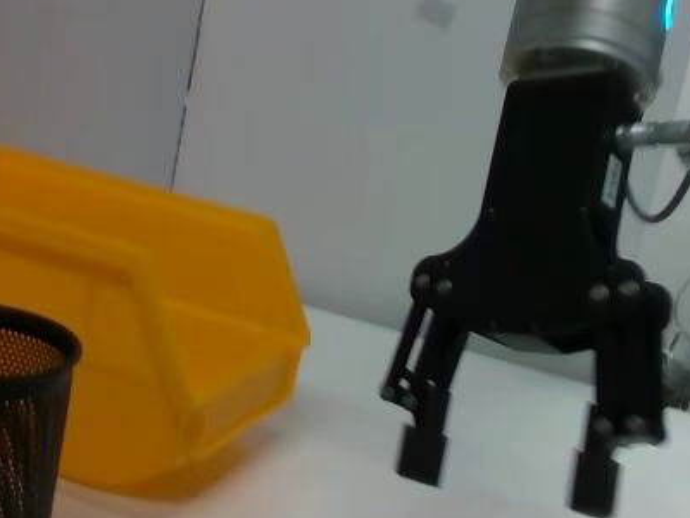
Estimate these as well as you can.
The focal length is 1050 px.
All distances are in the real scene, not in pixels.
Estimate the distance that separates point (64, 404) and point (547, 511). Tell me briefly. Just about 12.1 inches.
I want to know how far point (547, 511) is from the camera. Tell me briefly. Estimated at 22.4 inches.
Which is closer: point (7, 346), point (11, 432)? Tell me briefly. Point (11, 432).
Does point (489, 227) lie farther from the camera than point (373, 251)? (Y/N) N.
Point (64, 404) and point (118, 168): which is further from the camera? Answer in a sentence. That would be point (118, 168).
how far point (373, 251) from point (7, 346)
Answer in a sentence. The distance is about 20.4 inches.
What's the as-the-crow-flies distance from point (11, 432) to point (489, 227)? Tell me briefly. 7.2 inches or so.
